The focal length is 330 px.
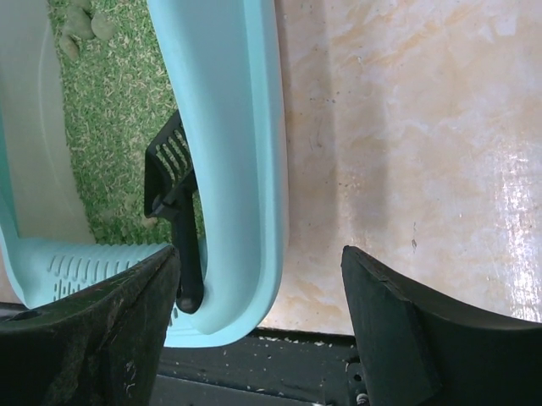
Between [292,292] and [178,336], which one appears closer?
[178,336]

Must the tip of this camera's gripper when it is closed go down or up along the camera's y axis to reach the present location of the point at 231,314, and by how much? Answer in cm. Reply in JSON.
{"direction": "down", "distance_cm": 5.6}

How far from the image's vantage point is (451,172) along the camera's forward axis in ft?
0.853

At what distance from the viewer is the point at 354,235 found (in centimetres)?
29.8

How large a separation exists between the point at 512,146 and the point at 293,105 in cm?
17.9

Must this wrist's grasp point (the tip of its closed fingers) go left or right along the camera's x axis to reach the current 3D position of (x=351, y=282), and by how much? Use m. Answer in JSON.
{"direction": "right", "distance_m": 0.036}

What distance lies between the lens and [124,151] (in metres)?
0.397

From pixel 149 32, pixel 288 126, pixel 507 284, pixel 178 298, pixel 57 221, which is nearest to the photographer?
pixel 178 298

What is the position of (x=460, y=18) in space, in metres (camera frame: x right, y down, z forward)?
(0.143, -0.142, 0.248)

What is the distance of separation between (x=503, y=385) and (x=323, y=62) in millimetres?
288

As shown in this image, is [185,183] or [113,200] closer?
[185,183]

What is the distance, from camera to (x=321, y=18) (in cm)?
29.2

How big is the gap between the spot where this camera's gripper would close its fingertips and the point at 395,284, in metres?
0.066

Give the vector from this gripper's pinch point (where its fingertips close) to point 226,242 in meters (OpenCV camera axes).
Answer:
(-0.025, 0.004, 0.069)

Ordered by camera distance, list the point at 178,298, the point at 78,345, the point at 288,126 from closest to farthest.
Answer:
the point at 78,345 < the point at 178,298 < the point at 288,126

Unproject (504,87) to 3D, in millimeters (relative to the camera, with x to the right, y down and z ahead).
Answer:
(171, -87, 240)

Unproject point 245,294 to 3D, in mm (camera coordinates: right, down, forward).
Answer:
(-18, 62, 230)

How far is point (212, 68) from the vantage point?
19.8cm

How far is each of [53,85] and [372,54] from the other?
37.8 centimetres

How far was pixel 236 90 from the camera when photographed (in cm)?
21.3

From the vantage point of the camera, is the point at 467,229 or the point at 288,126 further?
the point at 288,126

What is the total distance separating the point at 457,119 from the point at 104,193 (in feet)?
1.269

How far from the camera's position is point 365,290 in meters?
0.114

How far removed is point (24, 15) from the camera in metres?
0.383

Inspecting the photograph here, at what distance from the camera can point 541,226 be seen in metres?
0.238

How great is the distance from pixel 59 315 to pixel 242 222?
0.495ft

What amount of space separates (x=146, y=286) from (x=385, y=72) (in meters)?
0.255
